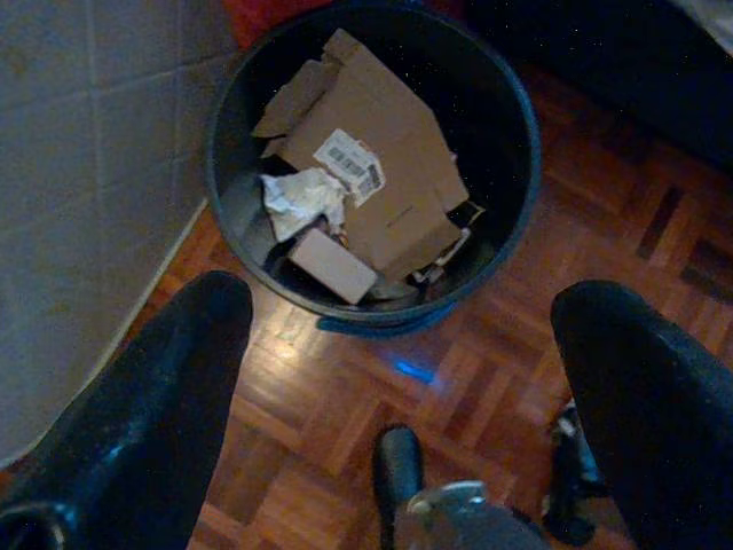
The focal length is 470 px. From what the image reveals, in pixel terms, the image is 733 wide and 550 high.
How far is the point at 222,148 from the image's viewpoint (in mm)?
475

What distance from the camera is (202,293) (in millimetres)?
86

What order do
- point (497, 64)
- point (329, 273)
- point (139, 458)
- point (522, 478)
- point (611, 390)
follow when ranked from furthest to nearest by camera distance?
1. point (522, 478)
2. point (329, 273)
3. point (497, 64)
4. point (611, 390)
5. point (139, 458)

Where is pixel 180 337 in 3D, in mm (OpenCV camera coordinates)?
(-30, 10, 73)

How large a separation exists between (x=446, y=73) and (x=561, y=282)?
36.7 cm

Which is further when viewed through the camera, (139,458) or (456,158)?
(456,158)

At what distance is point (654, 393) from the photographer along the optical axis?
0.07m

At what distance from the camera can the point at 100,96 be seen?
47.3 cm

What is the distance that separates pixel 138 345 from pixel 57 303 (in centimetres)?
65.0

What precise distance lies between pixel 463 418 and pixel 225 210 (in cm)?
45.0

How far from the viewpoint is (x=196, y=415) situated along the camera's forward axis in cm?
7.3

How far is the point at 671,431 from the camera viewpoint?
0.218 feet

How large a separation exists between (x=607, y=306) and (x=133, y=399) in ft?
0.27

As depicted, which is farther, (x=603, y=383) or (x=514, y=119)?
(x=514, y=119)

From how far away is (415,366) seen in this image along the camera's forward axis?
69.5 centimetres

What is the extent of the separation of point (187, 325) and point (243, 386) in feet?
2.23

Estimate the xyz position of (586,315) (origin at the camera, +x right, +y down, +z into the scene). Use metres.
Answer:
(0.043, 0.008, 0.092)

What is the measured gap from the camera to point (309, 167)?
1.835 ft

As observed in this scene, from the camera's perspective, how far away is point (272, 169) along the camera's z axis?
561 millimetres

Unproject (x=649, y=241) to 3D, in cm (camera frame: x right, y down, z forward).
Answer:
(41.6, -5.2, 68.9)

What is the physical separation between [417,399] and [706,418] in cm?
65.8

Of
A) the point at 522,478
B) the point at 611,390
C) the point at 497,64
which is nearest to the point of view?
the point at 611,390

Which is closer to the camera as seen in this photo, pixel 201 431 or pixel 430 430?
pixel 201 431
